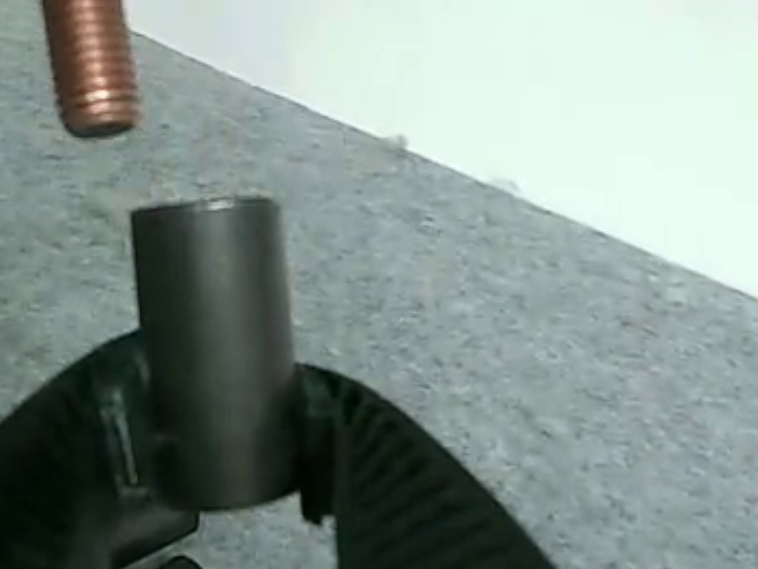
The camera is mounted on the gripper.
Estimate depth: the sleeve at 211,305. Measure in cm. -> 12.4 centimeters
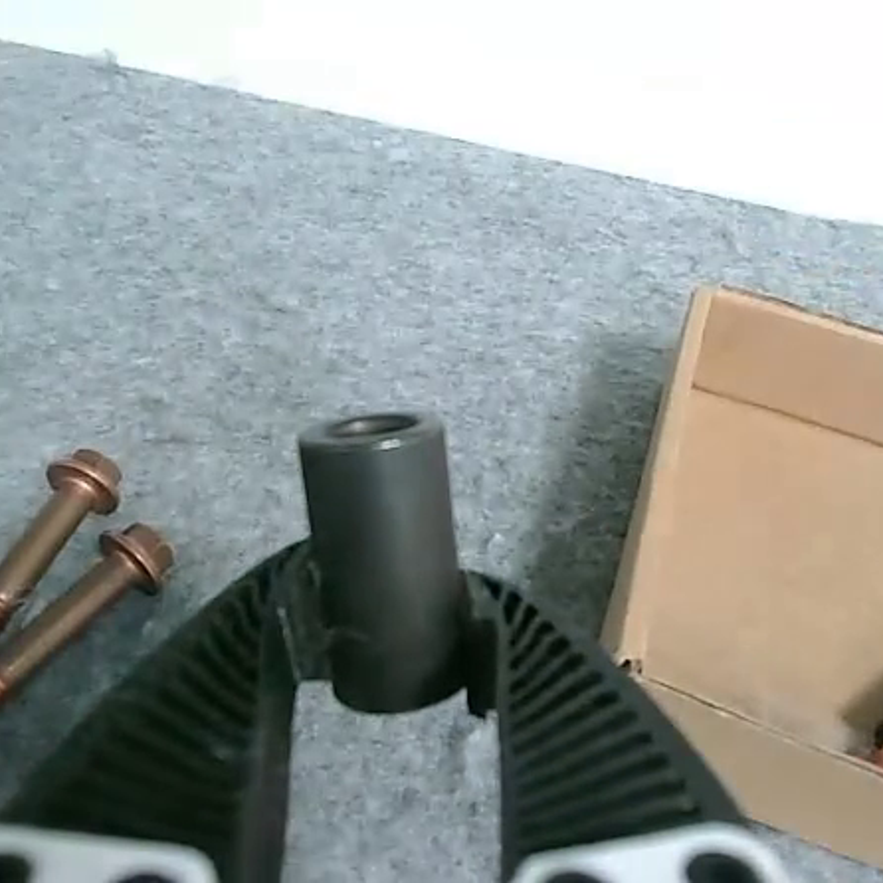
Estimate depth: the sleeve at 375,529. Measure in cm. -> 10.3 centimeters
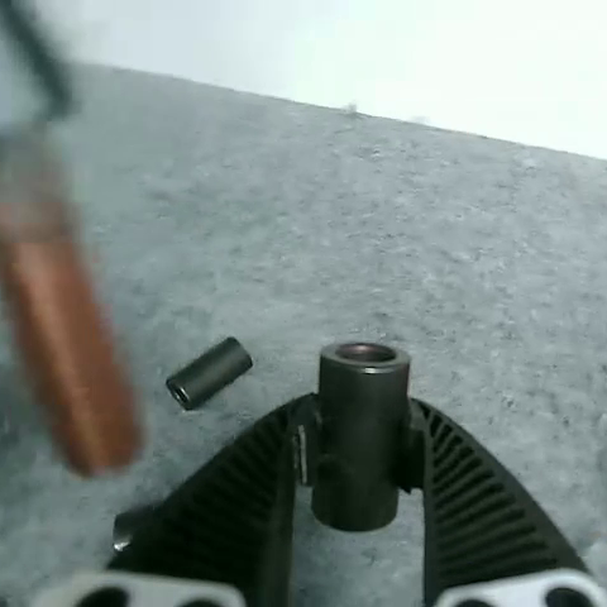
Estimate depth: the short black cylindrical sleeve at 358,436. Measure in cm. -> 11.4 centimeters
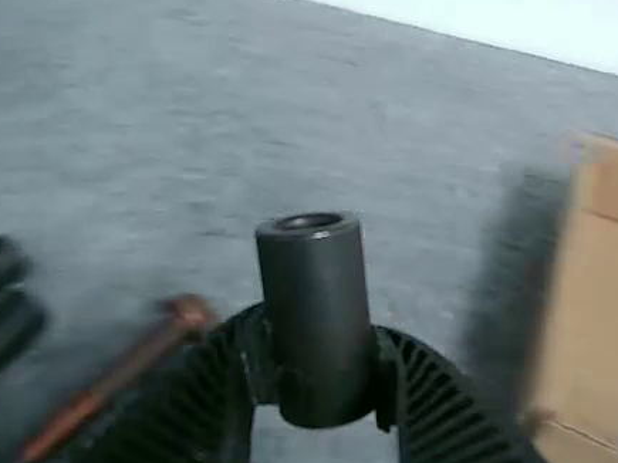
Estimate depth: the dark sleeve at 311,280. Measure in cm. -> 10.5 centimeters
